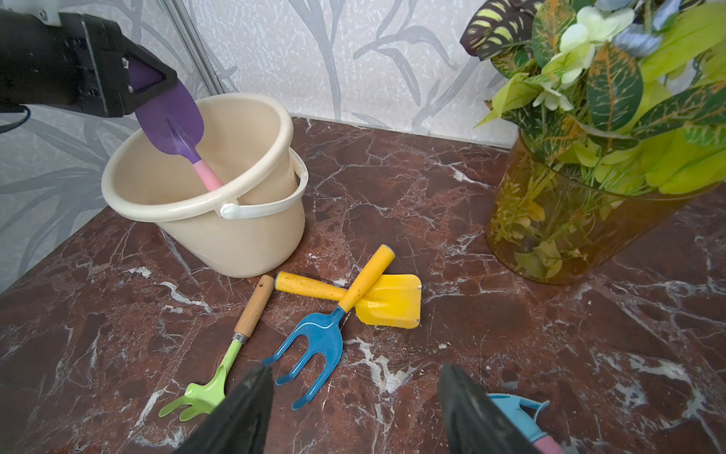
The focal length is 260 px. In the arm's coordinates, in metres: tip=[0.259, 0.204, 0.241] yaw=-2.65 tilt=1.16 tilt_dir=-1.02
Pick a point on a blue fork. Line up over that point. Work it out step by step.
Blue fork: at (318, 341)
Where the gripper would land: (384, 427)
Gap right in the image ≈ -0.078 m
Gap up in the image ≈ 0.081 m
Image right, in the arm's axes = (cos(yaw), sin(yaw)) = (cos(-2.65), sin(-2.65)) = (-0.882, -0.472)
Image up, in the arm's axes = (-sin(yaw), cos(yaw)) = (0.472, -0.882)
Move = gap right × image right + gap up × image up = -0.078 × (-0.882, -0.472) + 0.081 × (0.472, -0.882) = (0.107, -0.035) m
Target = tip + move = (0.259, 0.204) + (0.107, -0.035) = (0.366, 0.169) m
Length of the move = √(0.107² + (-0.035)²) = 0.113 m
Lined up before moving (within 0.02 m)? 0.113 ≥ 0.02, so no
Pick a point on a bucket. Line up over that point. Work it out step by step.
Bucket: at (235, 243)
Where the gripper would land: (384, 427)
Gap right in the image ≈ -0.168 m
Gap up in the image ≈ 0.165 m
Image right, in the arm's axes = (cos(yaw), sin(yaw)) = (cos(-2.65), sin(-2.65)) = (-0.882, -0.472)
Image up, in the arm's axes = (-sin(yaw), cos(yaw)) = (0.472, -0.882)
Move = gap right × image right + gap up × image up = -0.168 × (-0.882, -0.472) + 0.165 × (0.472, -0.882) = (0.226, -0.066) m
Target = tip + move = (0.259, 0.204) + (0.226, -0.066) = (0.485, 0.138) m
Length of the move = √(0.226² + (-0.066)²) = 0.235 m
Lined up before moving (within 0.02 m)? 0.235 ≥ 0.02, so no
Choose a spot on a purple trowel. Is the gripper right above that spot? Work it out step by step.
Purple trowel: at (171, 116)
Where the gripper would land: (384, 427)
Gap right in the image ≈ -0.224 m
Gap up in the image ≈ 0.262 m
Image right, in the arm's axes = (cos(yaw), sin(yaw)) = (cos(-2.65), sin(-2.65)) = (-0.882, -0.472)
Image up, in the arm's axes = (-sin(yaw), cos(yaw)) = (0.472, -0.882)
Move = gap right × image right + gap up × image up = -0.224 × (-0.882, -0.472) + 0.262 × (0.472, -0.882) = (0.321, -0.125) m
Target = tip + move = (0.259, 0.204) + (0.321, -0.125) = (0.580, 0.079) m
Length of the move = √(0.321² + (-0.125)²) = 0.344 m
Lined up (within 0.02 m)? 0.344 ≥ 0.02, so no
